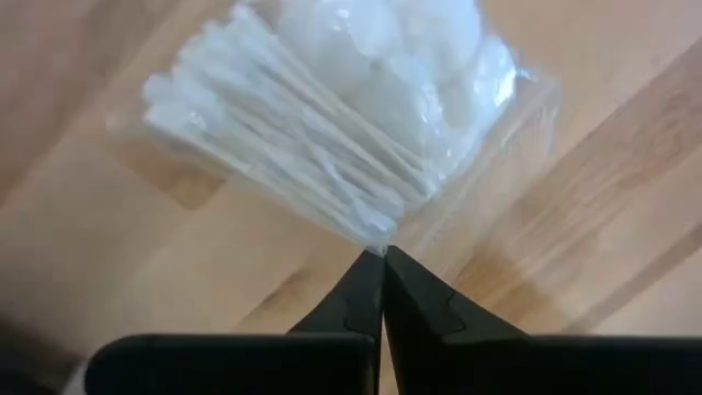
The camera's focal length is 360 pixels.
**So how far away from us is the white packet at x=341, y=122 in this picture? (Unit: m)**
~0.119 m

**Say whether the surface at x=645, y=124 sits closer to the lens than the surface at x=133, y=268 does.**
no

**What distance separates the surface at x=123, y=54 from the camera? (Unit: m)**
~0.098 m

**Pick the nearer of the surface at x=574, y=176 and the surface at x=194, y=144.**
the surface at x=194, y=144

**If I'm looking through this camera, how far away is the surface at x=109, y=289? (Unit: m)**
~0.125 m

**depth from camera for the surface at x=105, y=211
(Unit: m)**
~0.114 m

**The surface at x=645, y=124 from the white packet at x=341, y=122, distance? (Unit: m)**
~0.129 m

